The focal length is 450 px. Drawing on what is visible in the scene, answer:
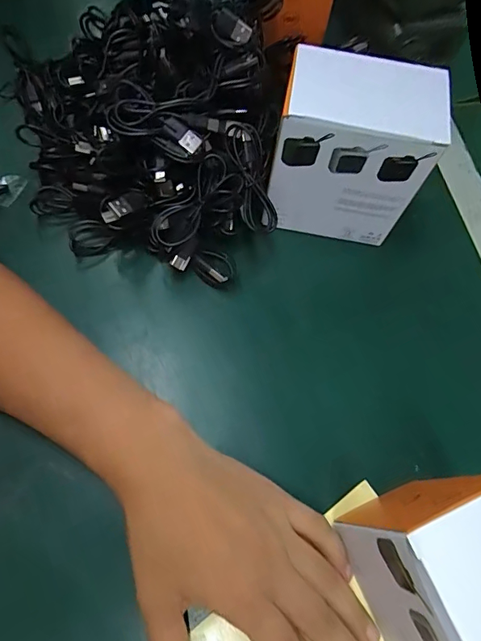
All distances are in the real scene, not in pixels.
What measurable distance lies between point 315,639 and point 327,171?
276 mm

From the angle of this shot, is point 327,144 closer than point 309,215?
Yes

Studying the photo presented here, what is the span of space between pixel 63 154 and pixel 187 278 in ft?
0.44

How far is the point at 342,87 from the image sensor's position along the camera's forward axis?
271 mm

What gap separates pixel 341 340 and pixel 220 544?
0.557 feet

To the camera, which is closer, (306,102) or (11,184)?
(306,102)

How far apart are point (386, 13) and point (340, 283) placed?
23.6 cm

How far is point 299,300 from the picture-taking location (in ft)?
1.14

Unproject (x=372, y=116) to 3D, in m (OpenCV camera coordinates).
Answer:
(0.077, -0.119, 0.265)

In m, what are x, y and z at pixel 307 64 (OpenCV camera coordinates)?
(0.041, -0.157, 0.276)

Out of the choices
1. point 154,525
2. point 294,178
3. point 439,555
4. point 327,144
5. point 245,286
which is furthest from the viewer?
point 245,286

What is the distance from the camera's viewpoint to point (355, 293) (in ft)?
1.16

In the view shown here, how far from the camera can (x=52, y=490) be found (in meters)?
0.29

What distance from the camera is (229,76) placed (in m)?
0.32

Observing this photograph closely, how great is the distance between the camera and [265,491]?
26.5cm

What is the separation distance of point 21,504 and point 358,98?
32.5 cm

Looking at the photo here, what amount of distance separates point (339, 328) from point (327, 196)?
0.10 meters

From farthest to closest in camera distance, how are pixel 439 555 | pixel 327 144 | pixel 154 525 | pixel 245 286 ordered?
pixel 245 286 → pixel 327 144 → pixel 154 525 → pixel 439 555

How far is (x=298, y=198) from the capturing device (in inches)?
13.04

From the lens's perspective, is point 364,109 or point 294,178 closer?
point 364,109

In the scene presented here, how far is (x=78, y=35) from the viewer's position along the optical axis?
35.9cm

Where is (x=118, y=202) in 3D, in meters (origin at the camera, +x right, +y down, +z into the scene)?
(-0.083, -0.081, 0.308)

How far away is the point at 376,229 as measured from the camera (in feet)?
1.14
